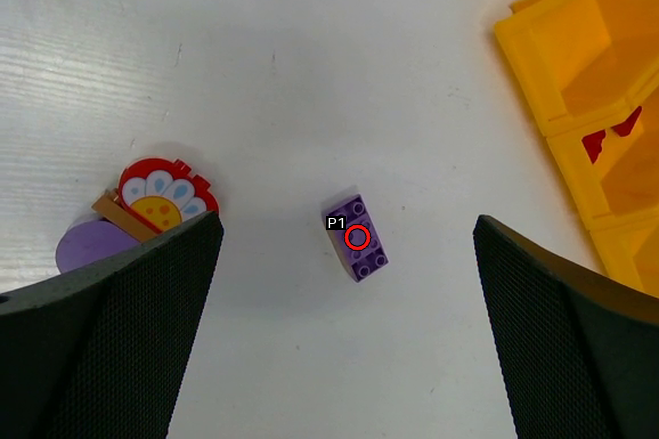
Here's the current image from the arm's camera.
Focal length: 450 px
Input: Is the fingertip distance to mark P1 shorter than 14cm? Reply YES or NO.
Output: NO.
